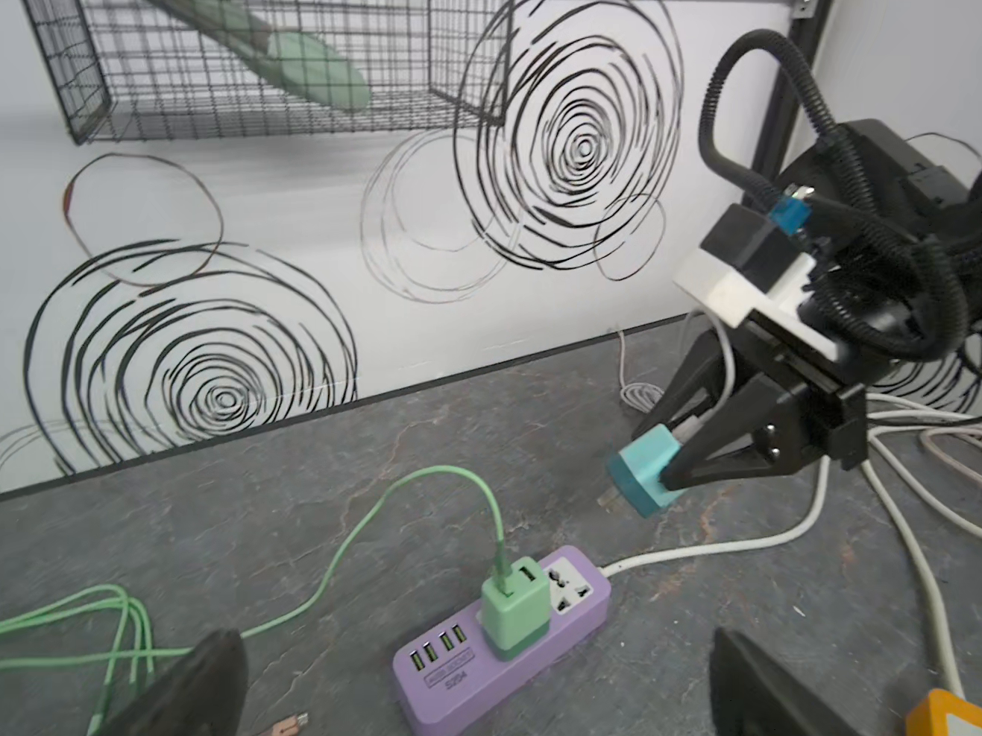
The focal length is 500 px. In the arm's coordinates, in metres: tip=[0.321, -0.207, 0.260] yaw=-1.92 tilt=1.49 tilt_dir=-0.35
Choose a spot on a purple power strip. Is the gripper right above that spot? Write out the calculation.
Purple power strip: at (456, 702)
Where the gripper would land: below the picture
Gap right in the picture ≈ -0.003 m
Gap up in the picture ≈ 0.107 m
Picture right, in the arm's axes = (cos(yaw), sin(yaw)) = (cos(-1.92), sin(-1.92)) = (-0.342, -0.940)
Picture up, in the arm's axes = (-sin(yaw), cos(yaw)) = (0.940, -0.342)
Move = gap right × picture right + gap up × picture up = -0.003 × (-0.342, -0.940) + 0.107 × (0.940, -0.342) = (0.102, -0.034) m
Goal = tip + move = (0.321, -0.207) + (0.102, -0.034) = (0.423, -0.241) m
Length of the move = √(0.102² + (-0.034)²) = 0.108 m
Lined up (within 0.02 m)? 0.108 ≥ 0.02, so no
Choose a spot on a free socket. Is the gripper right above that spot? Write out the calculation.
Free socket: at (572, 587)
Where the gripper would land: below the picture
Gap right in the picture ≈ 0.080 m
Gap up in the picture ≈ 0.179 m
Picture right, in the arm's axes = (cos(yaw), sin(yaw)) = (cos(-1.92), sin(-1.92)) = (-0.342, -0.940)
Picture up, in the arm's axes = (-sin(yaw), cos(yaw)) = (0.940, -0.342)
Move = gap right × picture right + gap up × picture up = 0.080 × (-0.342, -0.940) + 0.179 × (0.940, -0.342) = (0.141, -0.136) m
Goal = tip + move = (0.321, -0.207) + (0.141, -0.136) = (0.462, -0.343) m
Length of the move = √(0.141² + (-0.136)²) = 0.196 m
Lined up (within 0.02 m)? 0.196 ≥ 0.02, so no
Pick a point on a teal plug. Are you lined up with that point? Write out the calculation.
Teal plug: at (643, 471)
Where the gripper would land: below the picture
Gap right in the picture ≈ 0.107 m
Gap up in the picture ≈ 0.171 m
Picture right, in the arm's axes = (cos(yaw), sin(yaw)) = (cos(-1.92), sin(-1.92)) = (-0.342, -0.940)
Picture up, in the arm's axes = (-sin(yaw), cos(yaw)) = (0.940, -0.342)
Move = gap right × picture right + gap up × picture up = 0.107 × (-0.342, -0.940) + 0.171 × (0.940, -0.342) = (0.124, -0.159) m
Goal = tip + move = (0.321, -0.207) + (0.124, -0.159) = (0.445, -0.366) m
Length of the move = √(0.124² + (-0.159)²) = 0.202 m
Lined up (within 0.02 m)? 0.202 ≥ 0.02, so no
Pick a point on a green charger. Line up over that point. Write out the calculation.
Green charger: at (512, 609)
Where the gripper would land: below the picture
Gap right in the picture ≈ 0.030 m
Gap up in the picture ≈ 0.132 m
Picture right, in the arm's axes = (cos(yaw), sin(yaw)) = (cos(-1.92), sin(-1.92)) = (-0.342, -0.940)
Picture up, in the arm's axes = (-sin(yaw), cos(yaw)) = (0.940, -0.342)
Move = gap right × picture right + gap up × picture up = 0.030 × (-0.342, -0.940) + 0.132 × (0.940, -0.342) = (0.114, -0.073) m
Goal = tip + move = (0.321, -0.207) + (0.114, -0.073) = (0.435, -0.280) m
Length of the move = √(0.114² + (-0.073)²) = 0.135 m
Lined up to begin with (within 0.02 m)? 0.135 ≥ 0.02, so no
